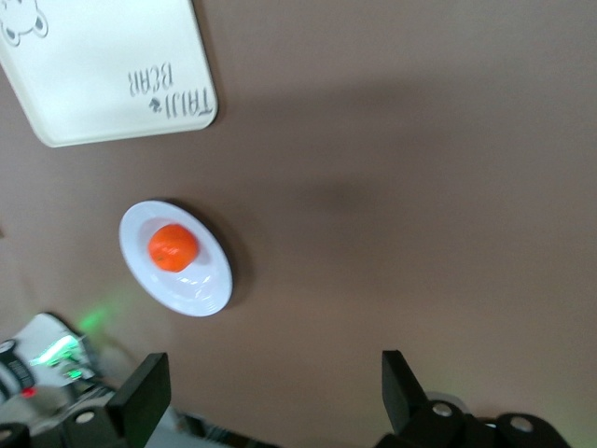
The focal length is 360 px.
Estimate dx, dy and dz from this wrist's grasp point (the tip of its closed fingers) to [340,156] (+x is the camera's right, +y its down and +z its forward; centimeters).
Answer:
(5.8, -14.2, 26.6)

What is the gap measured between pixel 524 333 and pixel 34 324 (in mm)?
1088

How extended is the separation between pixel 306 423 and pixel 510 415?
0.696 m

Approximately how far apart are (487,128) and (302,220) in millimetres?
246

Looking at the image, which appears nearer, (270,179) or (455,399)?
(270,179)

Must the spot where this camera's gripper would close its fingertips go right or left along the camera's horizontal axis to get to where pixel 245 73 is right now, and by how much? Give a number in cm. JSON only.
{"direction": "left", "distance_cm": 5.5}

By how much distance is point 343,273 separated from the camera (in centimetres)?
50.6

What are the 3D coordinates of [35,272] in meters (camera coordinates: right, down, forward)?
(-0.652, 0.114, 0.879)

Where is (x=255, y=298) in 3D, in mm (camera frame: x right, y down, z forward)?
(-76, 121, 602)

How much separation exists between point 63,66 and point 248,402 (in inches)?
27.45

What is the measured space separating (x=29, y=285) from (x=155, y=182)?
631 mm

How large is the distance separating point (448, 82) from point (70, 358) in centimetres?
106.5

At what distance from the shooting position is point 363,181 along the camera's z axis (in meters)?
0.433

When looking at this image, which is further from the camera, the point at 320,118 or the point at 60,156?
the point at 60,156

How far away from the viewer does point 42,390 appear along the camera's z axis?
948 millimetres

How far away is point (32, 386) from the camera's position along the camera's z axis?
88.3 centimetres

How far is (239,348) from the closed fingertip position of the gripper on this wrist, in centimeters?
55.8

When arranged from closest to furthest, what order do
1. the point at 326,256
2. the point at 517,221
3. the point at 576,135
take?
the point at 576,135 < the point at 517,221 < the point at 326,256

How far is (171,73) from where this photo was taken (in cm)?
46.9

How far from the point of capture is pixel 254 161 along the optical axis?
482 mm

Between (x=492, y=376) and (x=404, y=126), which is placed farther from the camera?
(x=492, y=376)

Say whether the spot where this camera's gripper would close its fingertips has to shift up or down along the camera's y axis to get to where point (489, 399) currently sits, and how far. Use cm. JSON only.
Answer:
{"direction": "down", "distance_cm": 18.5}

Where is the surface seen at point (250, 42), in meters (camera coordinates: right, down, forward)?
(-0.058, -0.210, 0.411)

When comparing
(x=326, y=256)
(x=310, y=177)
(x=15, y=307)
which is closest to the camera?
(x=310, y=177)

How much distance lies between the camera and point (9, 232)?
0.838 meters

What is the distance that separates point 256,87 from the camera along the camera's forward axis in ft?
1.419

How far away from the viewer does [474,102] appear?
0.349 m
